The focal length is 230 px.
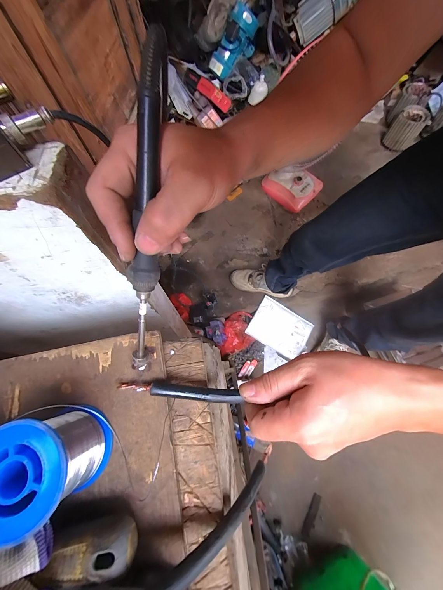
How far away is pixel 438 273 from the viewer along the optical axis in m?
1.068

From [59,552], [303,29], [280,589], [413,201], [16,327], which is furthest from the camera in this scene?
[303,29]

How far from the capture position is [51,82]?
440 mm

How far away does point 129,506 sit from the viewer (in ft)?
0.602

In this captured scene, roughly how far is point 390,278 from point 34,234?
52.45 inches

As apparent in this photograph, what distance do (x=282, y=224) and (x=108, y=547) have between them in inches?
48.45

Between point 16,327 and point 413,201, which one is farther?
point 413,201

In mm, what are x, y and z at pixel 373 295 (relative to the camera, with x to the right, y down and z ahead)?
(721, 3, 1084)

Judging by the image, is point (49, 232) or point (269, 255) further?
point (269, 255)

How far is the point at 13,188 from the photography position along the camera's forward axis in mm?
158

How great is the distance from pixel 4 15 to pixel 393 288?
1437 millimetres

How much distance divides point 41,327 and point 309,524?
1.125m

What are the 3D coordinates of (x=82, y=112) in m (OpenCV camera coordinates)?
(-0.316, -0.414, 0.518)

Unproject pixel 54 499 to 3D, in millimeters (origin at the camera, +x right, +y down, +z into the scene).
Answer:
(-100, 122, 136)

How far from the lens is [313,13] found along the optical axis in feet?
3.942

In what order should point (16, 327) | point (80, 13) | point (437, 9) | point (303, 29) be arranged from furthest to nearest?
point (303, 29) → point (80, 13) → point (16, 327) → point (437, 9)

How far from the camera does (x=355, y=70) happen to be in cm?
22.5

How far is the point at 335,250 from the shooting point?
21.59 inches

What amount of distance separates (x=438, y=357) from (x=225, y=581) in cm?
109.9

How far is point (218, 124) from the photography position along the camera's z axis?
1208 mm

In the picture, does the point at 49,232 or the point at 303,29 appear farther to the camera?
the point at 303,29

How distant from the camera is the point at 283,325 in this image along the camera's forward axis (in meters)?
1.045

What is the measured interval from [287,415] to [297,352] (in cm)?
91.5
